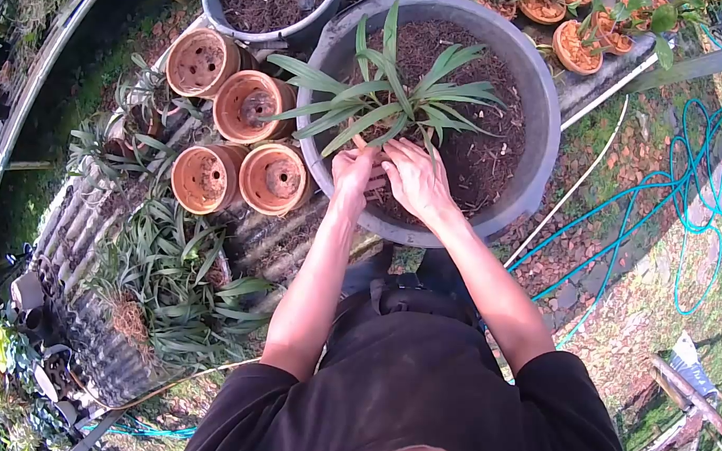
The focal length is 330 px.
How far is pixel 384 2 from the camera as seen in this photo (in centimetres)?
55.3

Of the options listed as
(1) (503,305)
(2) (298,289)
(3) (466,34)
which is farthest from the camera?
(3) (466,34)

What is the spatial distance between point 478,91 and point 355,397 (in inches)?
17.76

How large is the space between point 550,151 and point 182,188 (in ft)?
2.616

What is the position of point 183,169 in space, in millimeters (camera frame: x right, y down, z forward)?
(-403, -128, 649)

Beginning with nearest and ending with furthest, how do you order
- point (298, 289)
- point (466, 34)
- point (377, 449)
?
point (377, 449), point (298, 289), point (466, 34)

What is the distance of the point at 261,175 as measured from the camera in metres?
0.706

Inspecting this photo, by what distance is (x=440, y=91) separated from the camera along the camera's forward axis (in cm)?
46.0

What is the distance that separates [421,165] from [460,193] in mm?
233

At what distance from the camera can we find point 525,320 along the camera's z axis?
38.4 centimetres

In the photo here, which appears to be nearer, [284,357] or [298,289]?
[284,357]

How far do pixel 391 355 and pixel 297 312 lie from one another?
0.164 m

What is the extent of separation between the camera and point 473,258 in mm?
446

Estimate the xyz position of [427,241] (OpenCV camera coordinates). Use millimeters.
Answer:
(129, 31, 618)

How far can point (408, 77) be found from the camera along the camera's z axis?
623mm

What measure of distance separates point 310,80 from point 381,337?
39.4 centimetres

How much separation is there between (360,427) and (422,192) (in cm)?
33.8

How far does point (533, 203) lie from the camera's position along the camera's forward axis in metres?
0.582

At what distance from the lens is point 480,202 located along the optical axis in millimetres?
644

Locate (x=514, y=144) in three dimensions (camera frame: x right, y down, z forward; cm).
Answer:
(33.6, -17.7, 63.8)

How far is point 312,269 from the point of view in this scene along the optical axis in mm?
458

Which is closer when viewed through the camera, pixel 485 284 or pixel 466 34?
pixel 485 284

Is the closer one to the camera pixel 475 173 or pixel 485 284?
pixel 485 284
